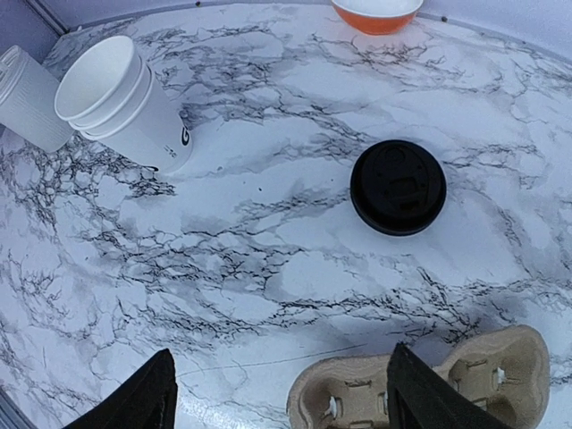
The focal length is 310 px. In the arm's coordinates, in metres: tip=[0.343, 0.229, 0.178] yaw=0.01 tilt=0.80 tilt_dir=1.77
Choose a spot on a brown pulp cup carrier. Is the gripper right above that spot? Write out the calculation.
Brown pulp cup carrier: at (472, 379)
Going straight down, the gripper lands at: (318, 334)
Gap right in the image ≈ 0.137 m
Gap up in the image ≈ -0.054 m
Image right, in the arm's axes = (cos(yaw), sin(yaw)) = (cos(0.01), sin(0.01)) = (1.000, 0.010)
Image up, in the arm's axes = (-sin(yaw), cos(yaw)) = (-0.010, 1.000)
Move = gap right × image right + gap up × image up = 0.137 × (1.000, 0.010) + (-0.054) × (-0.010, 1.000) = (0.138, -0.053) m
New position = tip + move = (0.343, 0.229) + (0.138, -0.053) = (0.481, 0.176) m
Distance to move = √(0.138² + (-0.053)²) = 0.148 m
Lined up (within 0.02 m)? 0.148 ≥ 0.02, so no
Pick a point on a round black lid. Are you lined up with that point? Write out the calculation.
Round black lid: at (399, 187)
Going straight down, the gripper lands at: (318, 334)
Gap right in the image ≈ 0.077 m
Gap up in the image ≈ 0.119 m
Image right, in the arm's axes = (cos(yaw), sin(yaw)) = (cos(0.01), sin(0.01)) = (1.000, 0.010)
Image up, in the arm's axes = (-sin(yaw), cos(yaw)) = (-0.010, 1.000)
Move = gap right × image right + gap up × image up = 0.077 × (1.000, 0.010) + 0.119 × (-0.010, 1.000) = (0.076, 0.120) m
New position = tip + move = (0.343, 0.229) + (0.076, 0.120) = (0.419, 0.349) m
Distance to move = √(0.076² + 0.120²) = 0.142 m
Lined up (within 0.02 m)? 0.142 ≥ 0.02, so no
